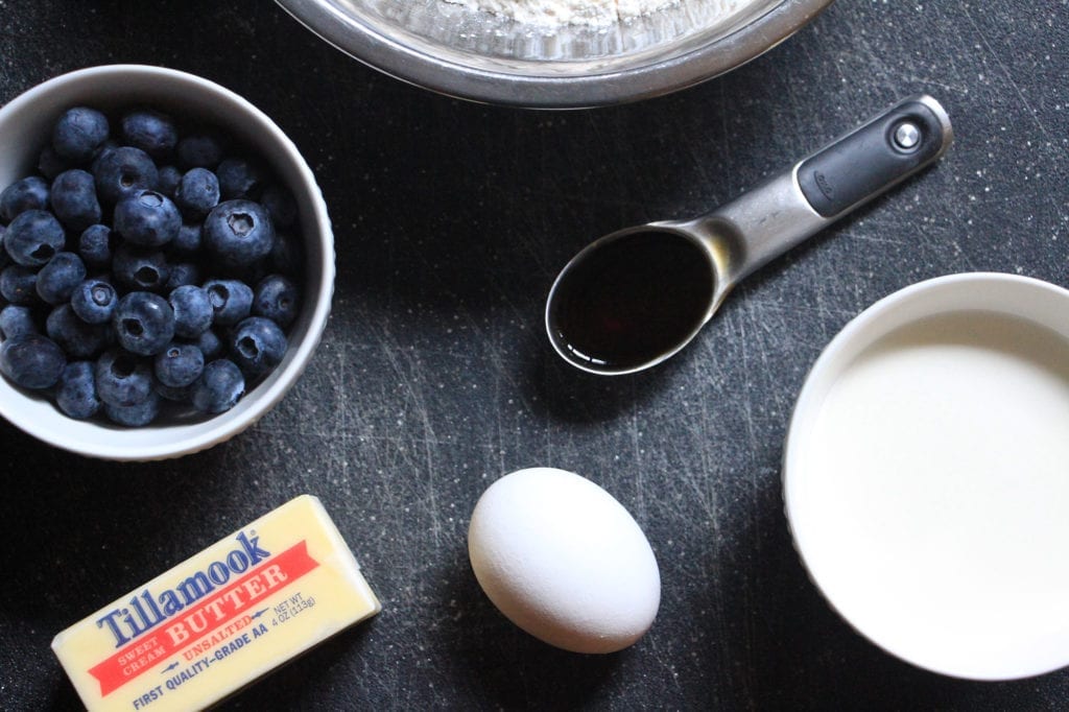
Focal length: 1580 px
The z-distance from the camera to the blue blueberry at (238, 232) is 15.5 in.
The z-distance from the camera to the measuring spoon handle at (832, 183) is 17.1 in.
The z-distance from the camera to the white egg at (565, 562) is 15.8 in.
The z-distance from the camera to the dark vanilla extract at (633, 300) is 17.3 in.
